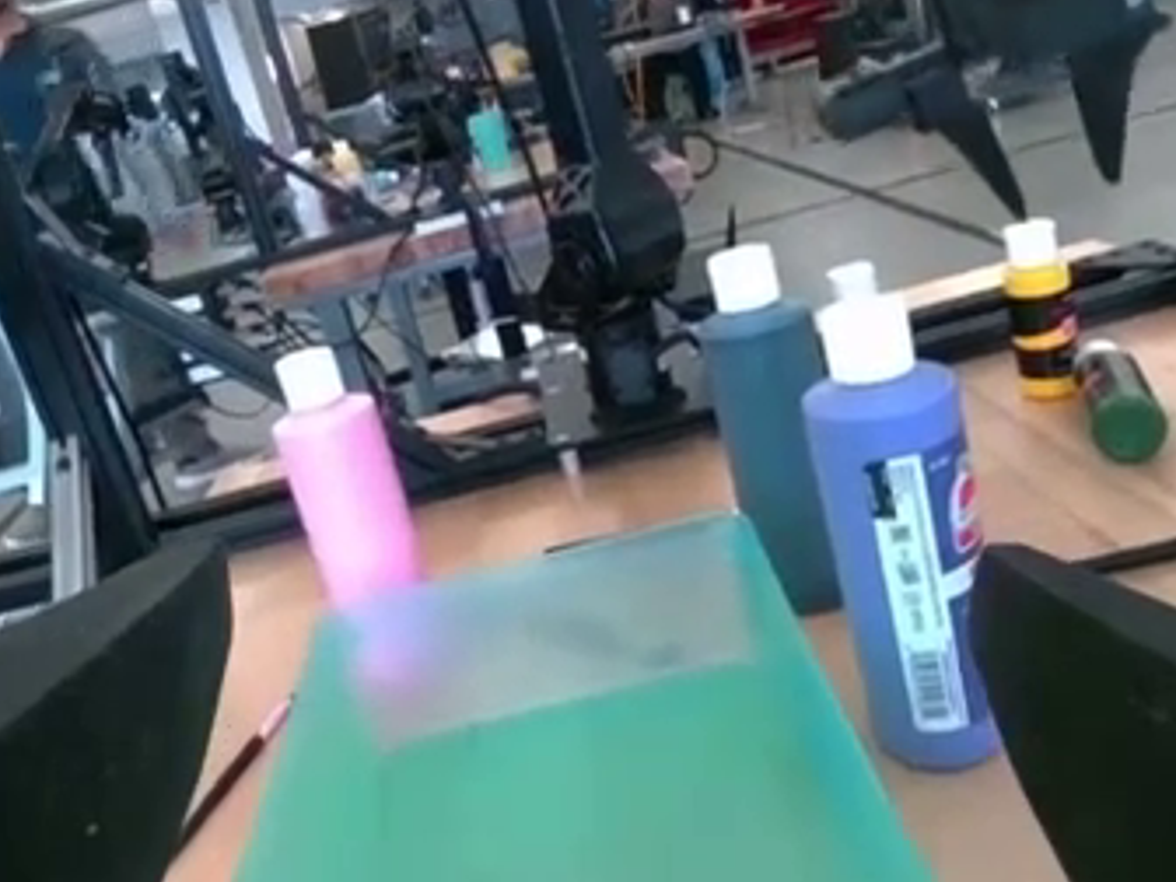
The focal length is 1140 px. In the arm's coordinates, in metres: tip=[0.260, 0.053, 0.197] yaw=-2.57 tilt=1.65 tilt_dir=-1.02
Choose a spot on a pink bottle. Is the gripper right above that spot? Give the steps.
Pink bottle: at (337, 456)
Going straight down, the gripper lands: below the picture
Offset right in the picture ~ -0.116 m
Offset up in the picture ~ 0.384 m
Picture right, in the arm's axes = (cos(yaw), sin(yaw)) = (cos(-2.57), sin(-2.57)) = (-0.841, -0.541)
Picture up, in the arm's axes = (-sin(yaw), cos(yaw)) = (0.541, -0.841)
Move = offset right * picture right + offset up * picture up = -0.116 * (-0.841, -0.541) + 0.384 * (0.541, -0.841) = (0.305, -0.260) m
Target = tip + move = (0.260, 0.053) + (0.305, -0.260) = (0.565, -0.207) m
Distance to move = sqrt(0.305**2 + (-0.260)**2) = 0.401 m
Lined up (within 0.02 m)? 0.401 >= 0.02, so no
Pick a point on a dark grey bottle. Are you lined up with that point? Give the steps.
Dark grey bottle: at (764, 348)
Going straight down, the gripper lands: below the picture
Offset right in the picture ~ 0.075 m
Offset up in the picture ~ 0.356 m
Picture right, in the arm's axes = (cos(yaw), sin(yaw)) = (cos(-2.57), sin(-2.57)) = (-0.841, -0.541)
Picture up, in the arm's axes = (-sin(yaw), cos(yaw)) = (0.541, -0.841)
Move = offset right * picture right + offset up * picture up = 0.075 * (-0.841, -0.541) + 0.356 * (0.541, -0.841) = (0.130, -0.340) m
Target = tip + move = (0.260, 0.053) + (0.130, -0.340) = (0.390, -0.287) m
Distance to move = sqrt(0.130**2 + (-0.340)**2) = 0.364 m
Lined up (within 0.02 m)? 0.364 >= 0.02, so no
